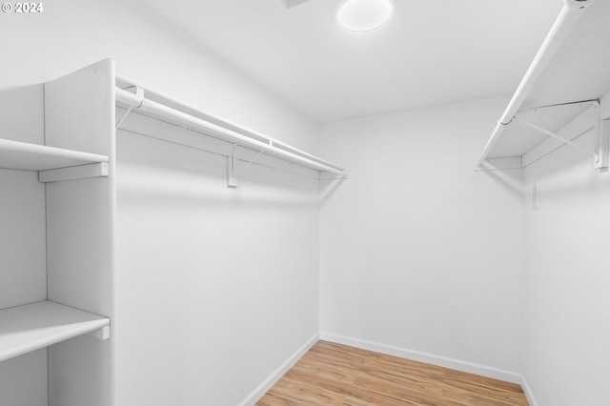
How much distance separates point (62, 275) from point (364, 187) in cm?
248

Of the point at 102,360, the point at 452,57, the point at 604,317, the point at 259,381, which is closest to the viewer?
the point at 102,360

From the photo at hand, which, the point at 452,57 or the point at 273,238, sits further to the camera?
the point at 273,238

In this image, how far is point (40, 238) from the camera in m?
1.04

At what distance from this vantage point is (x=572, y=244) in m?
1.54

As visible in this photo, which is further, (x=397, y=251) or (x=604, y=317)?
(x=397, y=251)

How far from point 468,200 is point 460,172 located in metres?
0.26

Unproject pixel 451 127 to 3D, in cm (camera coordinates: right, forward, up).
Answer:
(130, 266, 68)

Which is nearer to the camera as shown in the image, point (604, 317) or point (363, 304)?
point (604, 317)

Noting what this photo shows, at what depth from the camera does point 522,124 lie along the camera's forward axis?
154 centimetres

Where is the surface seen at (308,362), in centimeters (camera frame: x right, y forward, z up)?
(3, 271, -145)

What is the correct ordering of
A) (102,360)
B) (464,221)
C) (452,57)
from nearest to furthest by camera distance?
(102,360)
(452,57)
(464,221)

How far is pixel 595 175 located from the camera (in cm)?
134

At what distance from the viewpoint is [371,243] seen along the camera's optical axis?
9.76 feet

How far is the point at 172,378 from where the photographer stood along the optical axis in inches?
60.4

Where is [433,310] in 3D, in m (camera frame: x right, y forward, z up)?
(1.16, 2.71, -0.97)

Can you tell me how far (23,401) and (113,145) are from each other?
0.89 metres

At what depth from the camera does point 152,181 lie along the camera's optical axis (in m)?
1.46

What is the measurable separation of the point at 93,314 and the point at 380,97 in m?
2.41

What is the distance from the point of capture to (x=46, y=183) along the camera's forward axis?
1.05 m

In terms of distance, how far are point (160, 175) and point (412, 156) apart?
2196mm

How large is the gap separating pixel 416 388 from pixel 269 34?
267 cm

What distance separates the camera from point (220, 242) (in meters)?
1.86
